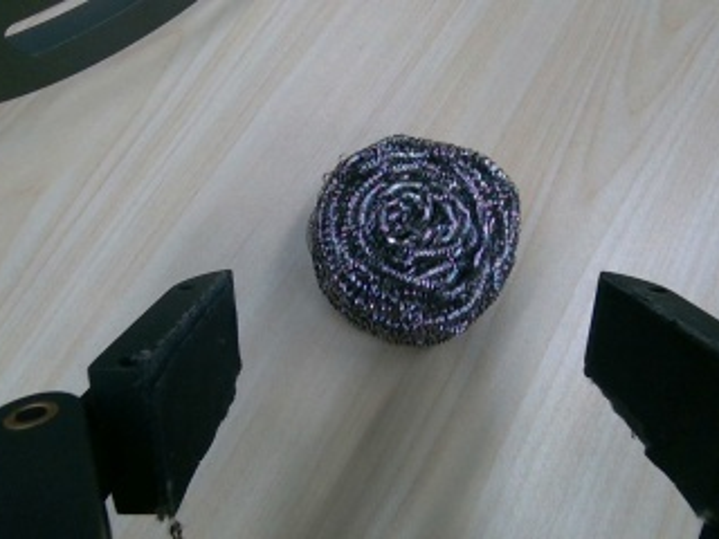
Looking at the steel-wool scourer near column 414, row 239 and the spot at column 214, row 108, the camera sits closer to the steel-wool scourer near column 414, row 239.
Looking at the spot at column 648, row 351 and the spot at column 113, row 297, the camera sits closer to the spot at column 648, row 351.
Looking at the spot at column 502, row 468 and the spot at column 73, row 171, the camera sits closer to the spot at column 502, row 468.
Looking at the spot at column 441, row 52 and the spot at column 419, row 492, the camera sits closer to the spot at column 419, row 492.
